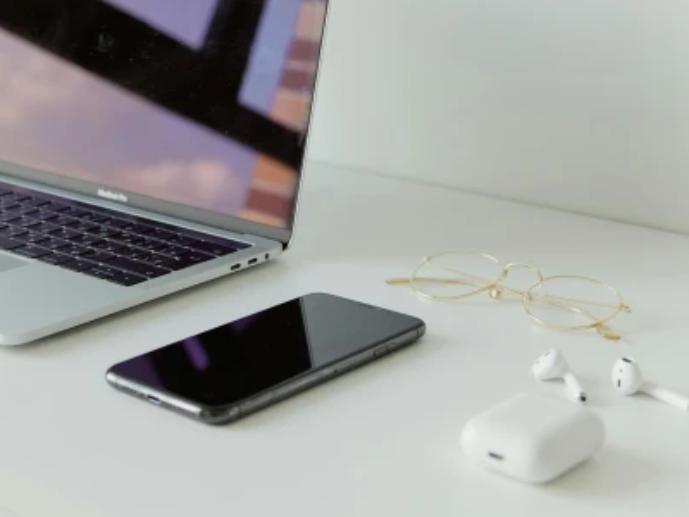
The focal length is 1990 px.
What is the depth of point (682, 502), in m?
0.862
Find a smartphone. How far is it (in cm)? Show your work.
Position in the image: (264, 355)
Endpoints: (119, 390), (415, 317)
Apparent span = sqrt((415 - 119)^2 + (390 - 317)^2) = 305 px
Actual span ≈ 14.9 cm
Distance from the camera = focal length * actual span / apparent span = 1990 * 14.9 / 305 = 97.2 cm
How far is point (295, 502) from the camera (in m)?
0.856
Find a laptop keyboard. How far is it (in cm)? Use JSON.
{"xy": [47, 226], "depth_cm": 116.6}
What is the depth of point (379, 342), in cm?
99.2
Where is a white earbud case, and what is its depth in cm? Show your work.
Position in the image: (533, 436)
Endpoints: (462, 442), (603, 433)
Apparent span = sqrt((603 - 462)^2 + (442 - 433)^2) = 141 px
Actual span ≈ 6.2 cm
Distance from the camera = focal length * actual span / apparent span = 1990 * 6.2 / 141 = 87.5 cm
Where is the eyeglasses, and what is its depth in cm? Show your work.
Position in the image: (534, 297)
Endpoints: (388, 280), (627, 311)
Apparent span = sqrt((627 - 388)^2 + (311 - 280)^2) = 241 px
Actual span ≈ 13.3 cm
Distance from the camera = focal length * actual span / apparent span = 1990 * 13.3 / 241 = 109.8 cm
